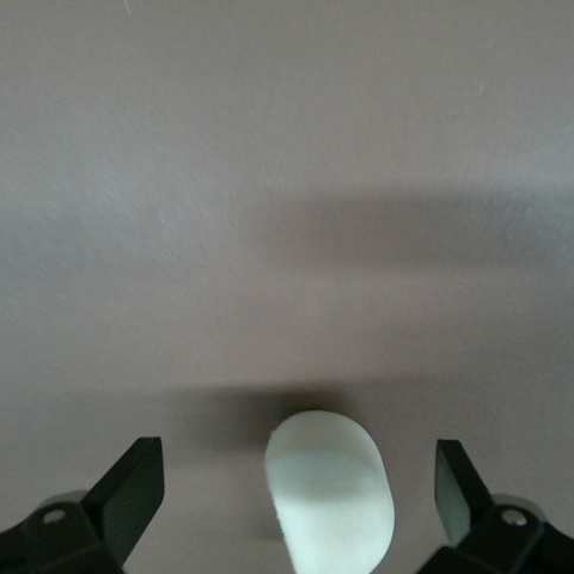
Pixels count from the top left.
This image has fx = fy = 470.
[request] With depth held fixed, what translation aligns the gripper with the bun (millimeters)?
[reply] right by 11 and down by 10
